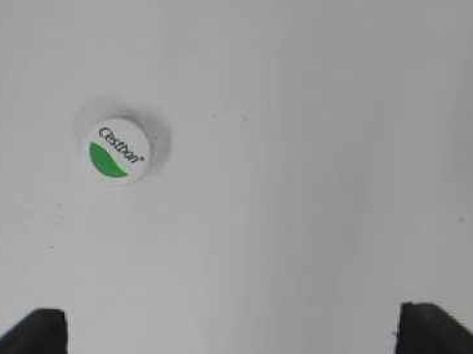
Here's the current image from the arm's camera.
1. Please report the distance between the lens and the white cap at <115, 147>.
Roughly 28.4 cm
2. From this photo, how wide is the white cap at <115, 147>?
Roughly 2.8 cm
